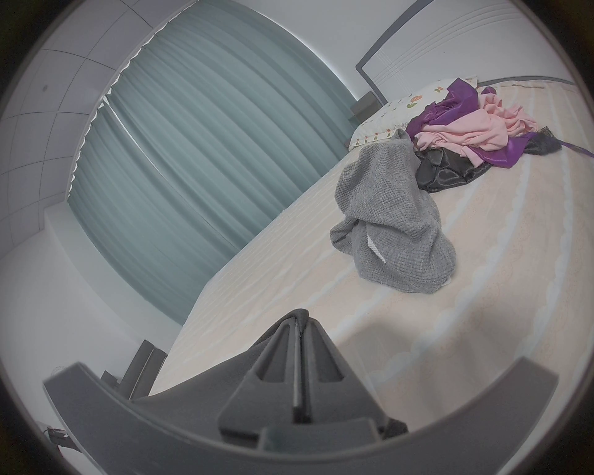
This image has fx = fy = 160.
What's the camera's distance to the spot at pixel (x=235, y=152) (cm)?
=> 116.8cm
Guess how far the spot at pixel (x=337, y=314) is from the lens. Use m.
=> 0.198m
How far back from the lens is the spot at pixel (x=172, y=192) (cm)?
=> 121.3cm
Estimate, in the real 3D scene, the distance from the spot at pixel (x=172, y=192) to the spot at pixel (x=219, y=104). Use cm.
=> 87.2cm
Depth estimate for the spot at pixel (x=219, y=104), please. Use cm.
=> 99.2cm
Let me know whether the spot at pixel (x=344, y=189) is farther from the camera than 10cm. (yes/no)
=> yes
